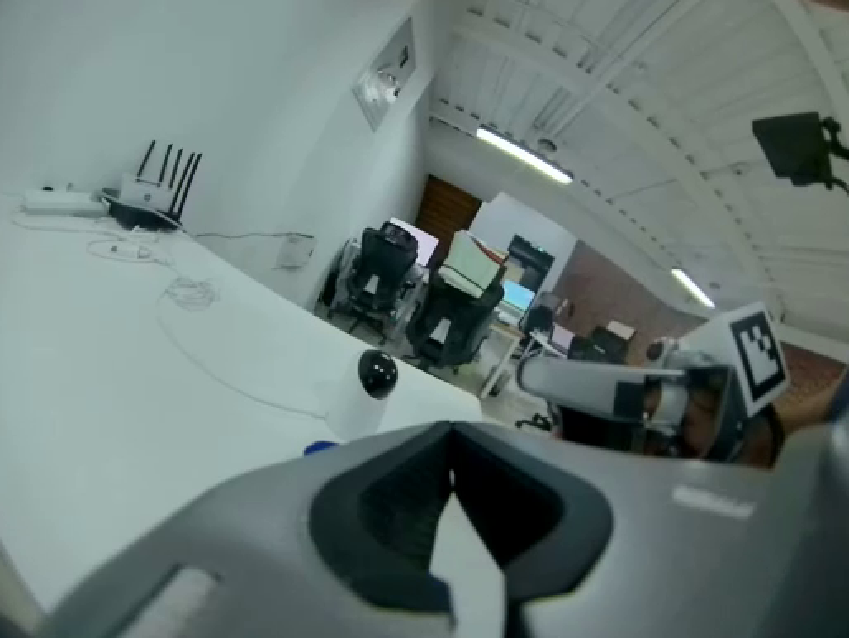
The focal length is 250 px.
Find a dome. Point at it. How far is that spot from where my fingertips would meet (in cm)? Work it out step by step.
Where the fingertips would meet: pixel (456, 416), depth ≈ 11.0 cm
Dome: pixel (379, 374), depth ≈ 27.7 cm
Ahead = object depth - fingertip depth = 27.7 - 11.0 = 16.7 cm
Right of the fingertips ≈ -7.8 cm
Down from the fingertips ≈ 3.0 cm
Straight-line distance = sqrt(ahead^2 + right^2 + down^2) = sqrt(16.7^2 + (-7.8)^2 + 3.0^2) = 18.7 cm
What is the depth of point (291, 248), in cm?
123.2
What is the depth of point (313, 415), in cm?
28.5
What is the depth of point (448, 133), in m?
3.250
